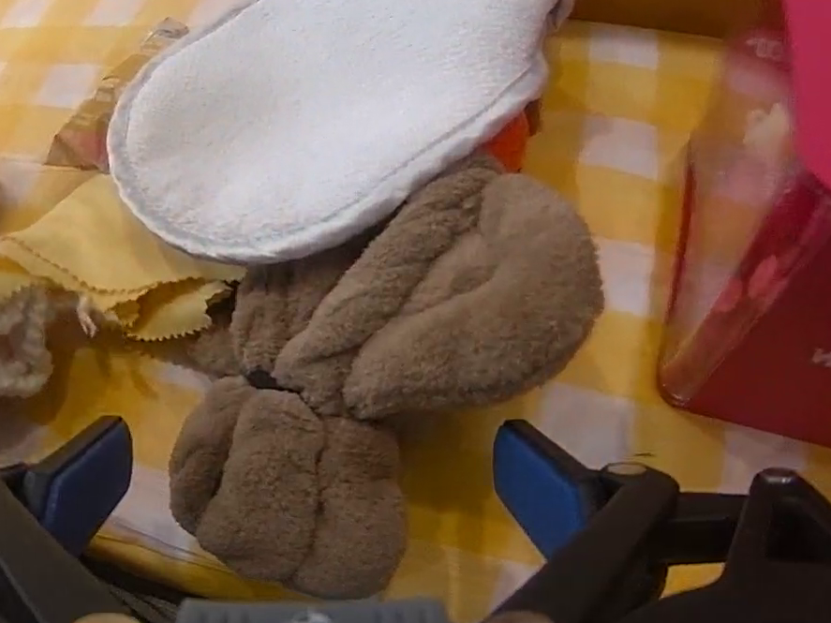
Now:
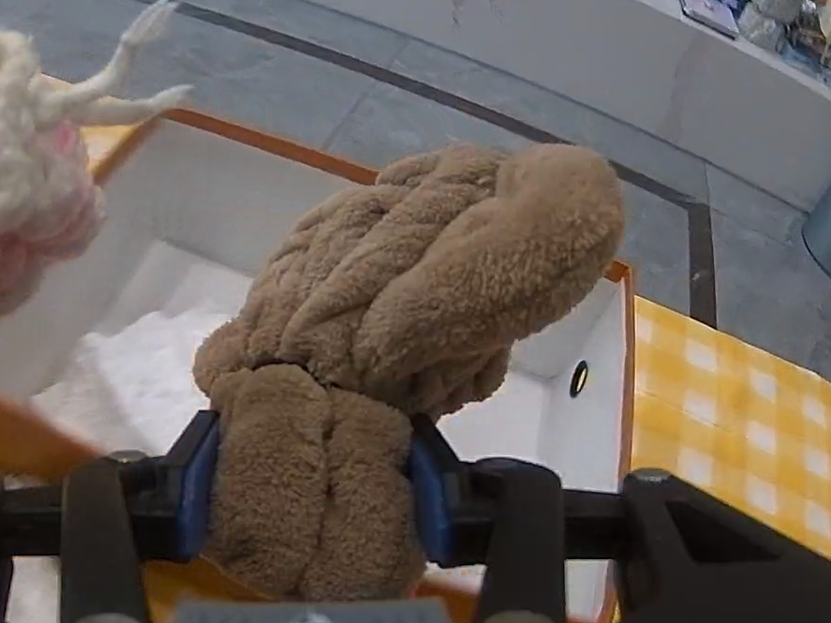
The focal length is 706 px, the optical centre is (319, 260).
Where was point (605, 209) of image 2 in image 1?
moved
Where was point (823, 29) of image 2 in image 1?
out of view
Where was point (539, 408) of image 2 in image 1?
out of view
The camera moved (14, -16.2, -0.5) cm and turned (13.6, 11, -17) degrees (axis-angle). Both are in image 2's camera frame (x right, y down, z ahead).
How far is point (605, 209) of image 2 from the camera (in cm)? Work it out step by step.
Same point in image 1: it moved, so can't triangulate
Estimated depth ≈ 12.3 cm
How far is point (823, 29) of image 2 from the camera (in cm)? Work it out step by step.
Same point in image 1: out of view, so can't triangulate
Estimated depth ≈ 123.6 cm
